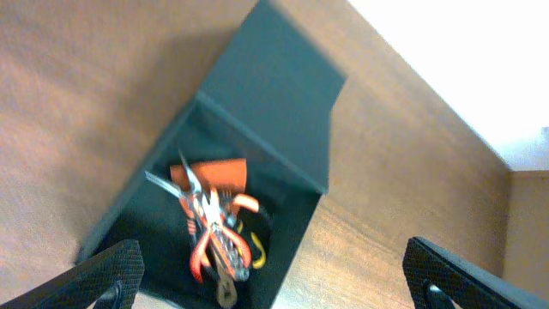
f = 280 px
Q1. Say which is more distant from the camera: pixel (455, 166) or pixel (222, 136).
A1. pixel (455, 166)

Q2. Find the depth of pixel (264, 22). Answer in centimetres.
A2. 43.6 cm

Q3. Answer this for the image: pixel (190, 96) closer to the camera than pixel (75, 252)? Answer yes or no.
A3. no

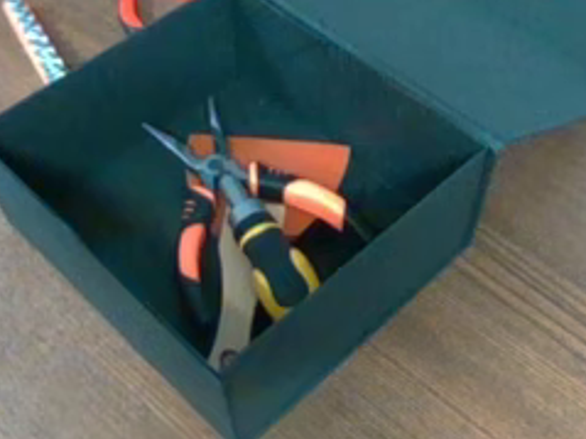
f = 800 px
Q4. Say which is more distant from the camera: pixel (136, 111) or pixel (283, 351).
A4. pixel (136, 111)

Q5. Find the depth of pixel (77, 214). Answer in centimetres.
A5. 47.7 cm

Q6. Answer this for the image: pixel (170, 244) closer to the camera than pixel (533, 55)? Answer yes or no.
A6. yes

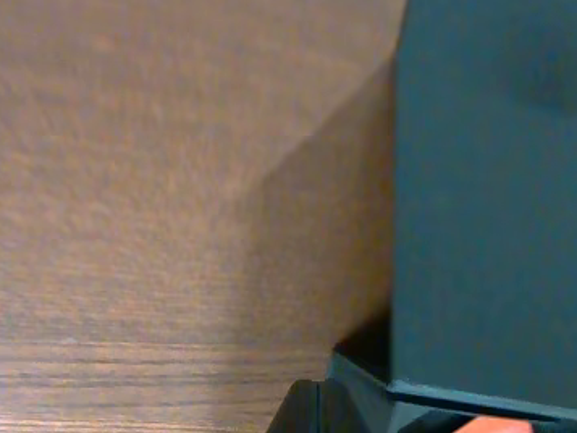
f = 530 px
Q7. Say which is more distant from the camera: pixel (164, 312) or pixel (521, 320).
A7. pixel (164, 312)

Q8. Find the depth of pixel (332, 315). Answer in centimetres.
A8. 28.2 cm

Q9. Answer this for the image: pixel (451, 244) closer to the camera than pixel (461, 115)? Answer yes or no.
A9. yes

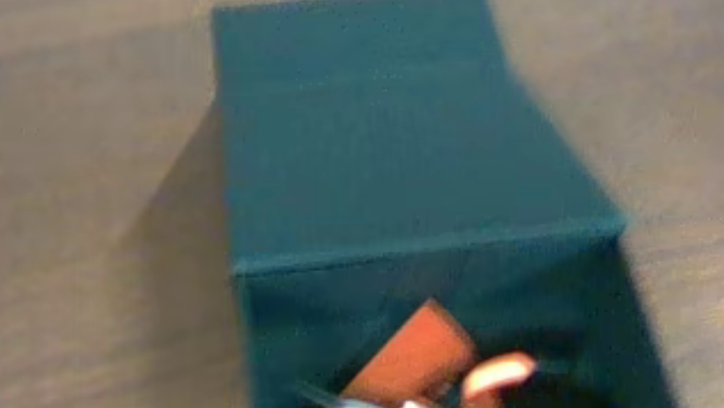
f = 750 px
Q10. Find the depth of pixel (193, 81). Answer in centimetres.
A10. 51.1 cm

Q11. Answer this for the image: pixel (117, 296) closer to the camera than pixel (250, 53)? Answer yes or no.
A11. yes

